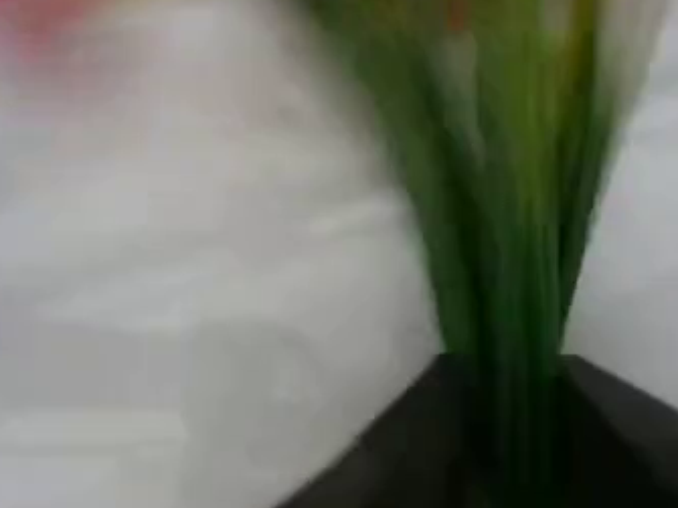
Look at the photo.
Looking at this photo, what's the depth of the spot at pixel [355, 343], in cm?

12.6 cm.

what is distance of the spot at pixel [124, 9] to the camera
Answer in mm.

About 143 mm from the camera.

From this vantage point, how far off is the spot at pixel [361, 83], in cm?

Around 12.4 cm.

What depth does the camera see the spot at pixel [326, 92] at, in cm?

13.0 cm, roughly.

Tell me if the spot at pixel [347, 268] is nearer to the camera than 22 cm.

yes

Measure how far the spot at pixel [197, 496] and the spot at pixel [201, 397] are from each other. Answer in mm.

They're about 18 mm apart.

